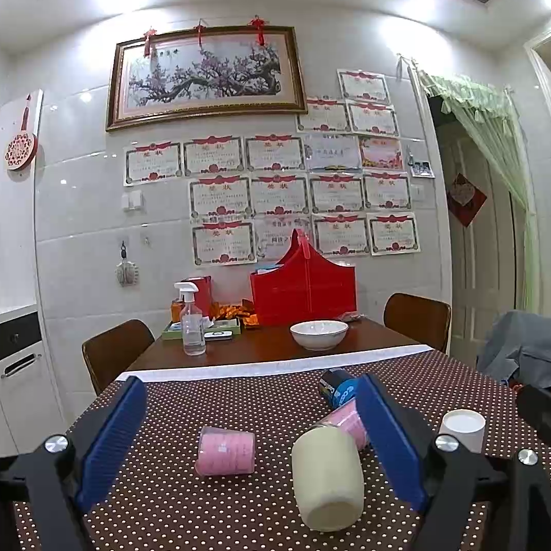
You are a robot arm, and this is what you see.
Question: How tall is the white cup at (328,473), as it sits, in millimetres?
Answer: 75 mm

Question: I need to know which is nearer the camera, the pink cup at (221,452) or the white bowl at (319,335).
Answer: the pink cup

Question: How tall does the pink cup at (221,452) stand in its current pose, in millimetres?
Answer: 63 mm

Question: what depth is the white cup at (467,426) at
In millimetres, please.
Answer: 260 mm

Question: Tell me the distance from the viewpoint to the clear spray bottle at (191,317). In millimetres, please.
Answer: 934 mm

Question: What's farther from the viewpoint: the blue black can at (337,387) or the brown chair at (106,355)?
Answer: the brown chair

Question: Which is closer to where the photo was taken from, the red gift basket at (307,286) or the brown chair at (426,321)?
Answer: the brown chair

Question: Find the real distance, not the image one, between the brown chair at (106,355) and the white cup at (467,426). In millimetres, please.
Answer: 921 mm

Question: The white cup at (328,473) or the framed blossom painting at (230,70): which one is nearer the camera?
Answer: the white cup

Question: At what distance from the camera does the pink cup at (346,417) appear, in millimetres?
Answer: 374 mm

